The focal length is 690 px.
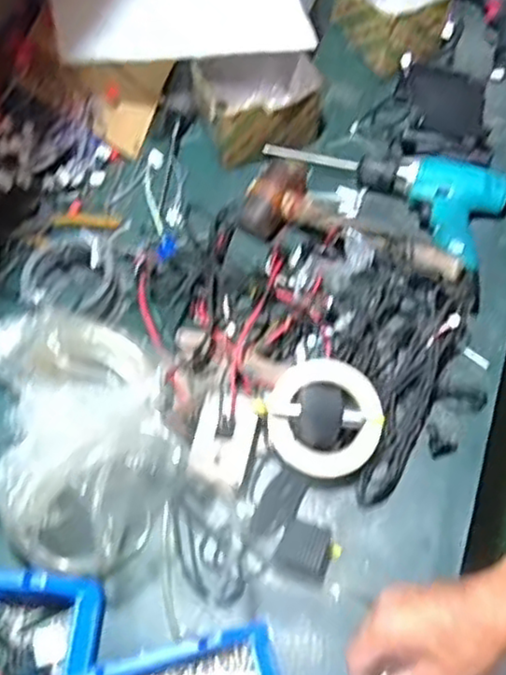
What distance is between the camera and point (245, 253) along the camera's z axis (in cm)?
85.6

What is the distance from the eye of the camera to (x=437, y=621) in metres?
0.491

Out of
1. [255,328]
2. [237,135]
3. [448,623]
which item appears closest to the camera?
[448,623]

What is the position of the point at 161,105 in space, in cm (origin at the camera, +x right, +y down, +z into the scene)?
(-12.3, -31.6, 95.0)

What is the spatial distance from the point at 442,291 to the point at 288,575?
1.139ft

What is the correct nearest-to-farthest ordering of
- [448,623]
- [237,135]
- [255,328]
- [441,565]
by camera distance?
[448,623], [441,565], [255,328], [237,135]

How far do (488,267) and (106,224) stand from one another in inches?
18.93

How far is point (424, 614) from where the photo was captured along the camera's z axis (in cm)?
49.7

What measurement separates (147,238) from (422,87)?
43.1cm

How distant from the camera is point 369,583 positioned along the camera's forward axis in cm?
67.2

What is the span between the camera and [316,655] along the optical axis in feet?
2.144

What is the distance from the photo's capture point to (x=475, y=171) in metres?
0.846

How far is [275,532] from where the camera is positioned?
2.317 ft

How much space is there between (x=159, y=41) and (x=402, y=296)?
431 millimetres

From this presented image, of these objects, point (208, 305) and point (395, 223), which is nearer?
point (208, 305)

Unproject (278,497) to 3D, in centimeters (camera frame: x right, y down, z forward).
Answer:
(2.7, 16.4, 71.0)

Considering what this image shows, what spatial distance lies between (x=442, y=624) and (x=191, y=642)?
21.9cm

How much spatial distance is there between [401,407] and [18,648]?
0.445 m

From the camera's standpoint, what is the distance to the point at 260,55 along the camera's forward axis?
86.6 centimetres

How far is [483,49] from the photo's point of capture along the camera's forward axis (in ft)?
3.428

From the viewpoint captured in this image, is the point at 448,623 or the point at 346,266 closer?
the point at 448,623

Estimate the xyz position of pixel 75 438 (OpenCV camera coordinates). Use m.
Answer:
(-0.179, 0.102, 0.701)
